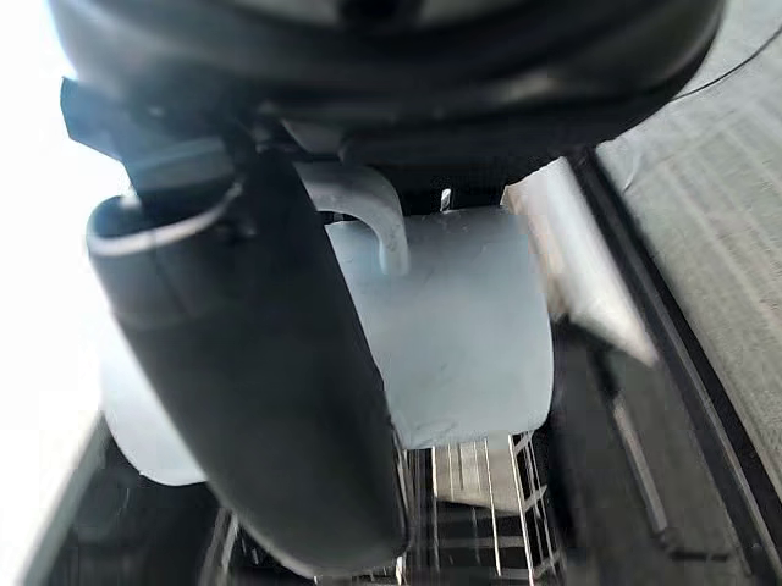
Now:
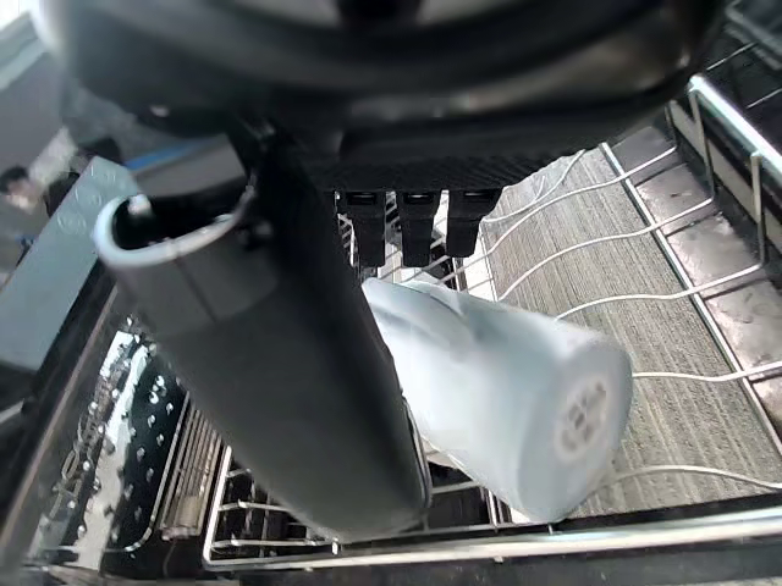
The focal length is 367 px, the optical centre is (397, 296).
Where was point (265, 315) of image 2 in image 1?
on the gripper
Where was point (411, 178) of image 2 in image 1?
on the gripper
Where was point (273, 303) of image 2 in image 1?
on the gripper
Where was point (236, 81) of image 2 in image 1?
on the gripper
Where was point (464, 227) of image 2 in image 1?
on the gripper
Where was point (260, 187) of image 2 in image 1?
on the gripper
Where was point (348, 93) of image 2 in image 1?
on the gripper
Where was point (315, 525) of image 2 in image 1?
on the gripper
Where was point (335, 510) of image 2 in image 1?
on the gripper
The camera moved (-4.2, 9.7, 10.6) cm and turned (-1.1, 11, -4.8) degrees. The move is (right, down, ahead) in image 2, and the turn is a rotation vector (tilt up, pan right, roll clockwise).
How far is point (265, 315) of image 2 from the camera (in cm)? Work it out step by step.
In image 1: it moves with the camera, so can't triangulate
Depth by eye ≈ 4.8 cm
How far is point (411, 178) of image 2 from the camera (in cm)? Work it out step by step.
In image 1: it moves with the camera, so can't triangulate
Depth by eye ≈ 8.1 cm
